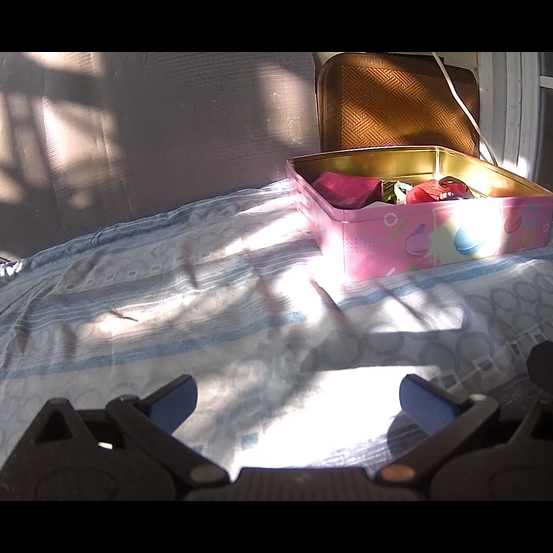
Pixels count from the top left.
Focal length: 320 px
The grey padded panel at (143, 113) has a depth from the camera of 44.6 centimetres.
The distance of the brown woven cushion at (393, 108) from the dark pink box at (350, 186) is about 22.8 centimetres.
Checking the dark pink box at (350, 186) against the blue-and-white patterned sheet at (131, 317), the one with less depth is the blue-and-white patterned sheet.
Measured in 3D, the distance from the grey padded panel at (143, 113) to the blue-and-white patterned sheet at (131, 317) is 34.8 centimetres.
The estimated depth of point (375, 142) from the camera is 53.8 centimetres.
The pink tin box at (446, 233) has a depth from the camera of 28.3 centimetres.
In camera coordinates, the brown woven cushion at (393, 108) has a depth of 50.0 centimetres.
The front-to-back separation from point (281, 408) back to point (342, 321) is 6.0 centimetres.
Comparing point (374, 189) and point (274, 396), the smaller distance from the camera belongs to point (274, 396).
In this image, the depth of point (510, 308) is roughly 22.8 centimetres.
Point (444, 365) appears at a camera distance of 19.6 centimetres.
